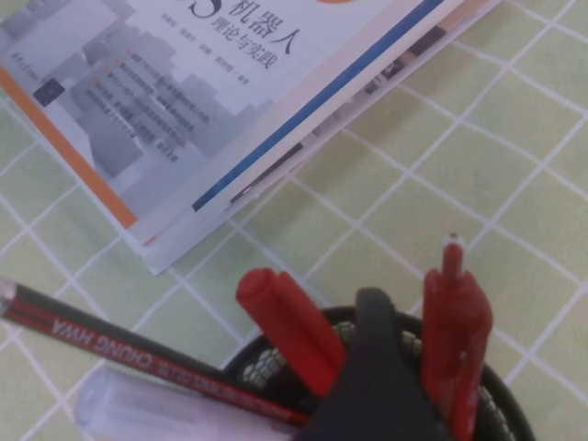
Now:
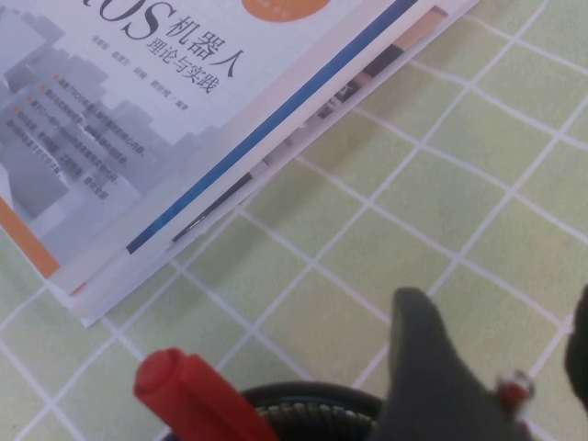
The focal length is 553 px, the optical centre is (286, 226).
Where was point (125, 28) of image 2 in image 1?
[191, 7]
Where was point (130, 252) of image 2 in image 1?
[195, 210]
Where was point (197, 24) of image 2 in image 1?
[257, 4]
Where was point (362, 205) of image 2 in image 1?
[403, 174]
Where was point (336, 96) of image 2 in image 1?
[382, 74]
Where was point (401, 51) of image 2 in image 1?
[445, 32]
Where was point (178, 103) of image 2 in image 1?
[240, 77]
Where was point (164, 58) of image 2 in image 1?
[227, 35]
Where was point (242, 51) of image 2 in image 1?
[298, 30]
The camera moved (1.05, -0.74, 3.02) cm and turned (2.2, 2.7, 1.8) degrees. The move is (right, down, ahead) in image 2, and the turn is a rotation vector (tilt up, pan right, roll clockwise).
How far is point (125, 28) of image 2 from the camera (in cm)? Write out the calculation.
In image 1: (191, 7)
Lens distortion: small
With the camera's turn undone = (191, 7) rotated by (-2.2, -2.7, -1.8) degrees = (159, 33)
Shift in x = 159 - 125 = 34 px
Pixels from centre = 159 - 286 = -127 px
Depth = (focal length · move right - pixels from centre · move ahead) / shift = (553 · 1.05 - (-127) · 3.02) / 34 = (580.65 - (-383.54)) / 34 = 964.19 / 34 = 28.4 cm
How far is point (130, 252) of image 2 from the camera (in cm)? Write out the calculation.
In image 1: (195, 210)
Lens distortion: small
With the camera's turn undone = (195, 210) rotated by (-2.2, -2.7, -1.8) degrees = (168, 234)
Shift in x = 168 - 130 = 38 px
Pixels from centre = 168 - 286 = -118 px
Depth = (focal length · move right - pixels from centre · move ahead) / shift = (553 · 1.05 - (-118) · 3.02) / 38 = (580.65 - (-356.36)) / 38 = 937.01 / 38 = 24.7 cm
